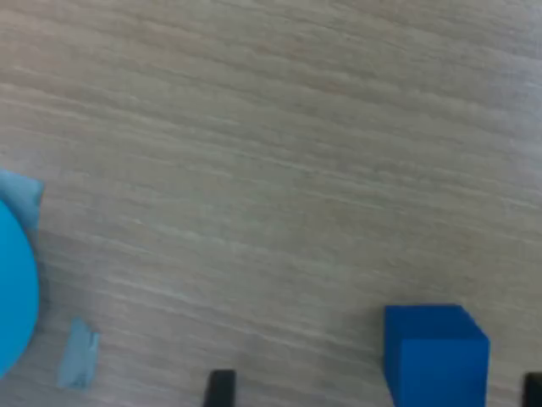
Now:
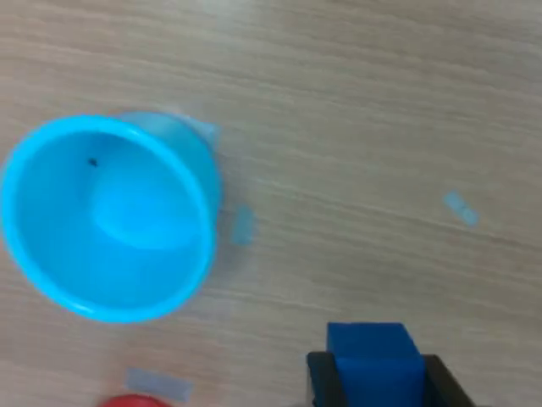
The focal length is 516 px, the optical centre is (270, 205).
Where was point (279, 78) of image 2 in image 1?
[148, 104]
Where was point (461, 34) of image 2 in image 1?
[459, 47]
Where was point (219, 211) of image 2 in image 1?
[42, 329]
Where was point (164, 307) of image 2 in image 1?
out of view
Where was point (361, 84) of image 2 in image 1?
[290, 122]
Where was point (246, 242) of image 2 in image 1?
[91, 385]
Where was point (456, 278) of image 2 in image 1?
out of view
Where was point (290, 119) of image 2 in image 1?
[169, 175]
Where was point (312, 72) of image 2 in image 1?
[206, 97]
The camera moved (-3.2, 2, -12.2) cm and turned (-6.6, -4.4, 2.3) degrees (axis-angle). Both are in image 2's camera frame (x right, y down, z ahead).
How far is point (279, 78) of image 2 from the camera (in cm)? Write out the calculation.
Match in image 1: (148, 104)
Lens distortion: small
Corrected for the turn = (148, 104) rotated by (6.6, 4.4, -2.3) degrees = (181, 47)
Shift in x = 181 - 279 = -98 px
Pixels from centre = 181 - 270 = -89 px
Depth = (focal length * move right - pixels from centre * move ahead) / shift = (516 * (-3.2) - (-89) * (-12.2)) / (-98) = (-1651.2 - 1085.8) / (-98) = -2737 / (-98) = 27.9 cm
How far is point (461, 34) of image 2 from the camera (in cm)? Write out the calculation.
Match in image 1: (459, 47)
Lens distortion: small
Corrected for the turn = (459, 47) rotated by (6.6, 4.4, -2.3) degrees = (507, -36)
Shift in y = -36 - 34 = -70 px
Pixels from centre = -36 - 205 = -241 px
Depth = (focal length * move down - pixels from centre * move ahead) / shift = (516 * 2 - (-241) * (-12.2)) / (-70) = (1032 - 2940.2) / (-70) = -1908.2 / (-70) = 27.3 cm
